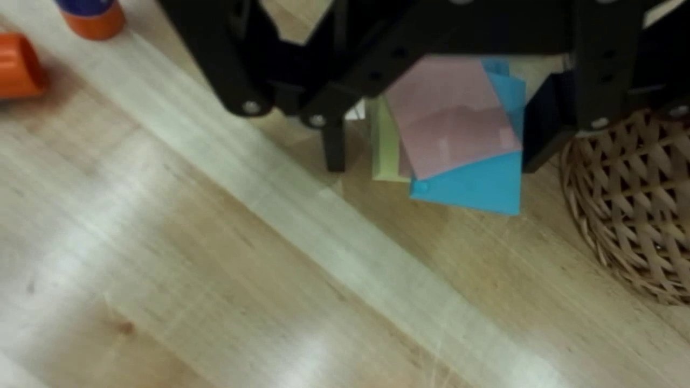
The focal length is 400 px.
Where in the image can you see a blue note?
(475, 182)

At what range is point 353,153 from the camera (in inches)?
8.43

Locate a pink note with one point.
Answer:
(459,118)
